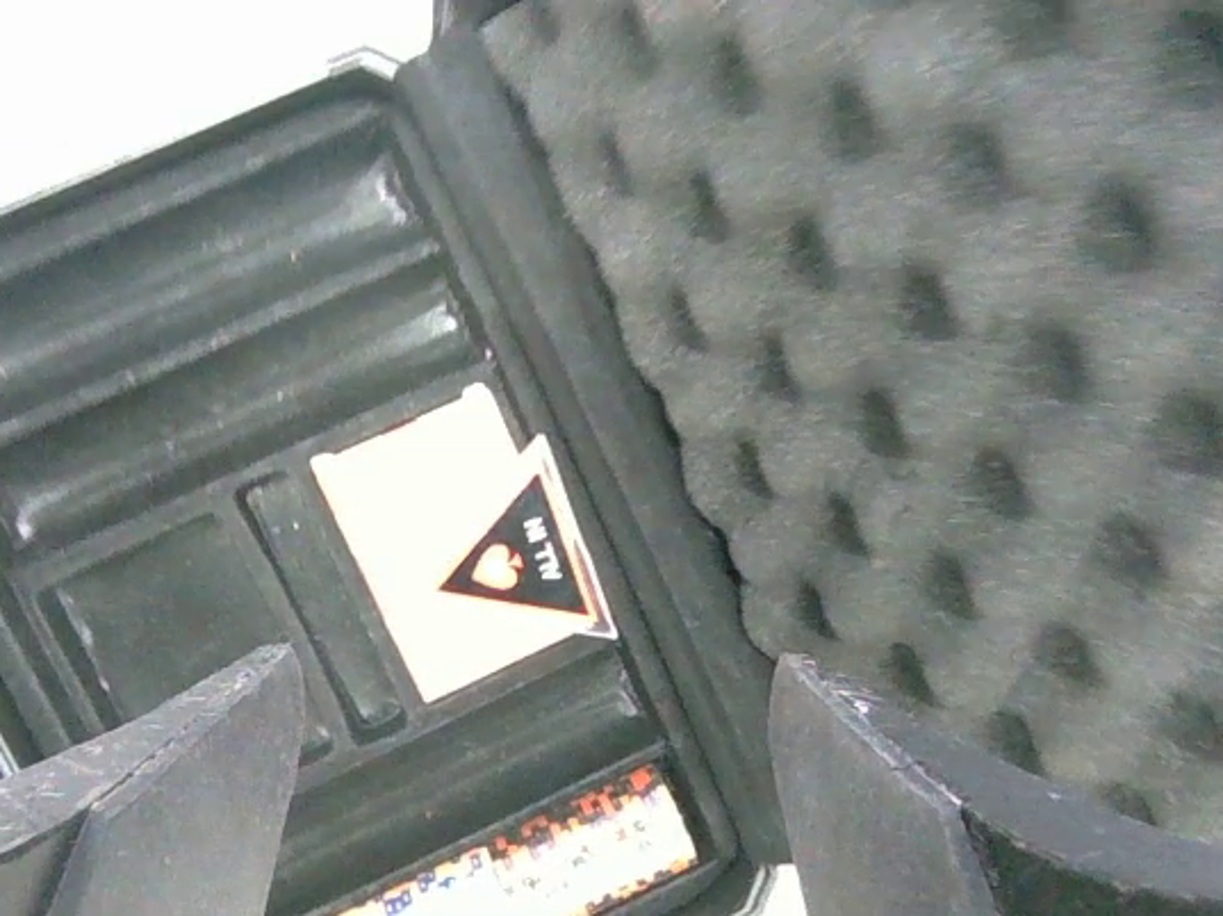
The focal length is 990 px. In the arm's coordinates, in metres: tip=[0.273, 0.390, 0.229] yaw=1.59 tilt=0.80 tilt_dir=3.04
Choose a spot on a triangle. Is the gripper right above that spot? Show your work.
Triangle: pixel (515, 570)
Where the gripper would land: (479, 557)
Gap right in the picture: about 0.012 m
Gap up in the picture: about -0.004 m
Picture right, in the arm's axes = (cos(yaw), sin(yaw)) = (cos(1.59), sin(1.59)) = (-0.019, 1.000)
Picture up, in the arm's axes = (-sin(yaw), cos(yaw)) = (-1.000, -0.019)
Move = gap right * picture right + gap up * picture up = 0.012 * (-0.019, 1.000) + (-0.004) * (-1.000, -0.019) = (0.004, 0.012) m
Target = tip + move = (0.273, 0.390) + (0.004, 0.012) = (0.277, 0.402) m
Length of the move = sqrt(0.004^2 + 0.012^2) = 0.013 m
Lined up (within 0.02 m)? 0.013 < 0.02, so yes
